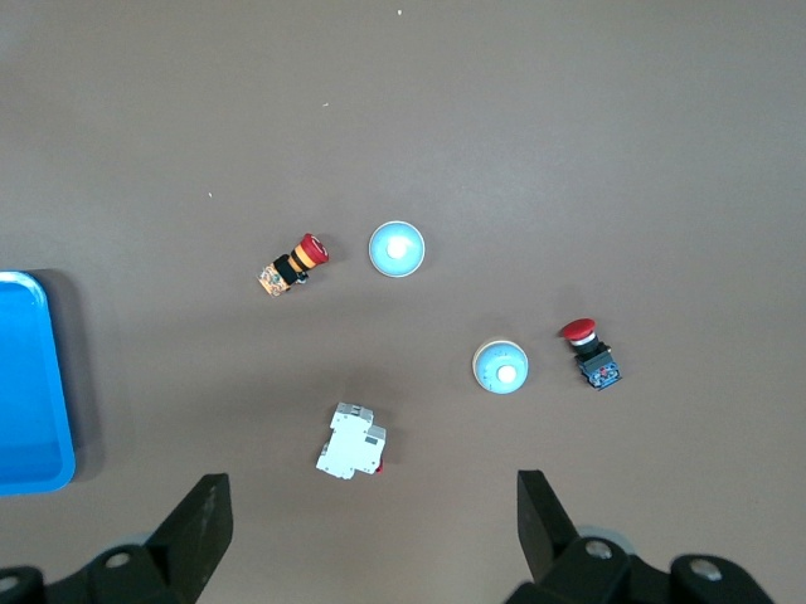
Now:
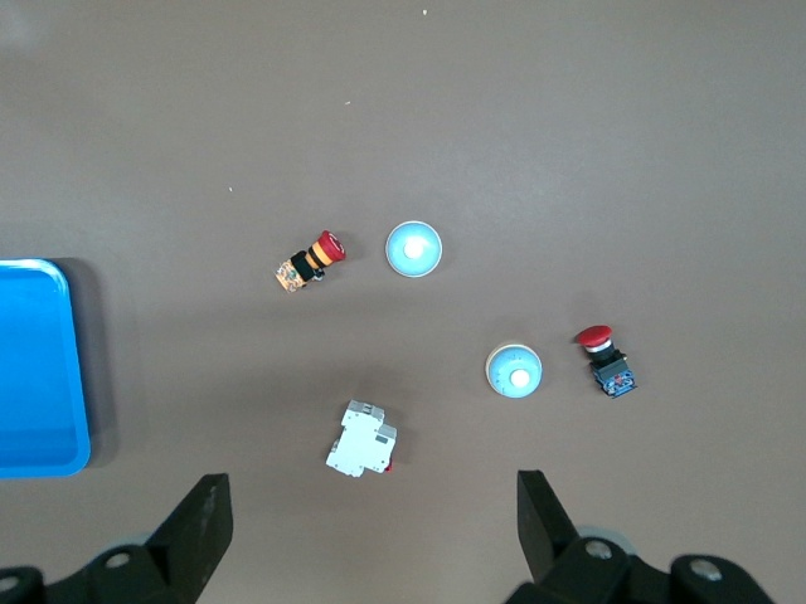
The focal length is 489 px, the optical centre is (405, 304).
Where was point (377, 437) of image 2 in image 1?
[366, 438]
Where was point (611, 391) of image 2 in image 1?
[597, 384]
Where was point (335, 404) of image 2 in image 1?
[323, 407]
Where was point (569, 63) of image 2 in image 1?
[545, 60]
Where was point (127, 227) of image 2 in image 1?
[106, 236]
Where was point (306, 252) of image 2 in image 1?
[289, 255]
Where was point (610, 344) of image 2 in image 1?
[594, 336]
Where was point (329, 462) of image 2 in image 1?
[319, 465]
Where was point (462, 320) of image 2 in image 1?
[448, 318]
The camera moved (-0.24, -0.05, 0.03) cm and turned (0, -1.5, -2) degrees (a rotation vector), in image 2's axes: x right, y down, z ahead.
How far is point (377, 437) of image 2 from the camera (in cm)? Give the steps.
Match in image 1: (366, 438)
Lens distortion: small
Without the rotation = (366, 438) rotated by (0, 1.5, 2) degrees = (374, 437)
Shift in x = 374 - 377 = -3 px, too small to triangulate
Depth ~ 55.9 cm
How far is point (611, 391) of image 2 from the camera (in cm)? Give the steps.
Match in image 1: (597, 384)
Lens distortion: small
Without the rotation = (597, 384) rotated by (0, 1.5, 2) degrees = (609, 392)
Shift in x = 609 - 611 = -2 px, too small to triangulate
Depth ~ 55.4 cm
